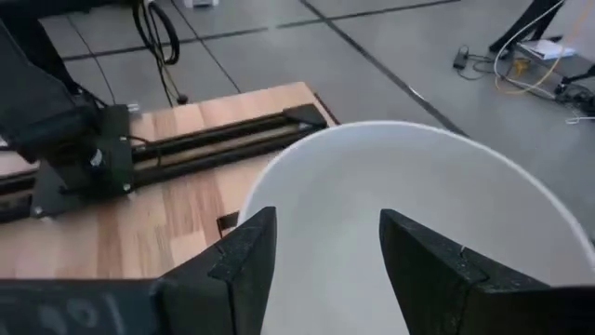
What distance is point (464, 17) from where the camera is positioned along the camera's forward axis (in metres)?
3.025

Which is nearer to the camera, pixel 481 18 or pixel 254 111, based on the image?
pixel 254 111

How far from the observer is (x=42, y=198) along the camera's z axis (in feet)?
1.310

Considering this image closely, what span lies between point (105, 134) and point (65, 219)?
140 millimetres

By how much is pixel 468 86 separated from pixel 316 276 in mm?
2408

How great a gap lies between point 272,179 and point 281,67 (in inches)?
83.17

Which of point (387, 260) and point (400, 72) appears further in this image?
point (400, 72)

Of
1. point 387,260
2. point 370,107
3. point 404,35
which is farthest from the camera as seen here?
point 404,35

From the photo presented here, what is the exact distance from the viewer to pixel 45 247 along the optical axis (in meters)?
0.382

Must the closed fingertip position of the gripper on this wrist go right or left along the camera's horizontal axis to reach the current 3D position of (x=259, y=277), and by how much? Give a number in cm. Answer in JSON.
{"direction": "left", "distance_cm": 2.2}

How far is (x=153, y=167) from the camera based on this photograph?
46.4 cm

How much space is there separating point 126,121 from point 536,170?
6.400 ft

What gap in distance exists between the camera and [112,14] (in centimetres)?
258.4

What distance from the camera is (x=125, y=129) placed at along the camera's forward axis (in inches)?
19.21

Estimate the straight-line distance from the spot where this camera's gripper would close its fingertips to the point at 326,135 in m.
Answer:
0.090

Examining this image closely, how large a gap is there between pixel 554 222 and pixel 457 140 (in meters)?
0.065

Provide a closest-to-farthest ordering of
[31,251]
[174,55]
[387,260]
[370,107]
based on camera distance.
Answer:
[387,260], [31,251], [174,55], [370,107]

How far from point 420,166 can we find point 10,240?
1.641ft

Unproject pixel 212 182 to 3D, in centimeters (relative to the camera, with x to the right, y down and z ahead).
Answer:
(-13.9, 2.0, 46.7)

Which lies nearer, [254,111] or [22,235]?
[22,235]

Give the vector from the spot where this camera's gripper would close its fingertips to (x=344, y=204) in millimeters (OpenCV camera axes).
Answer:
(18, 5, 101)

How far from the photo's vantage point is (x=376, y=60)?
233.0cm

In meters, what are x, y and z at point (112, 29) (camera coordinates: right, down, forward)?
(-1.533, -1.127, 2.404)

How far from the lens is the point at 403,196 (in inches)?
8.23

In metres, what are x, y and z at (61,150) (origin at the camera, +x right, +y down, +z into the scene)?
(-0.299, -0.024, 0.372)

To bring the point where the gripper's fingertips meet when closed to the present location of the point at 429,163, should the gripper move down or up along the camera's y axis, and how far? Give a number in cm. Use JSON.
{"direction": "up", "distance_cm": 2.3}

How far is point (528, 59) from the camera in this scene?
2338 millimetres
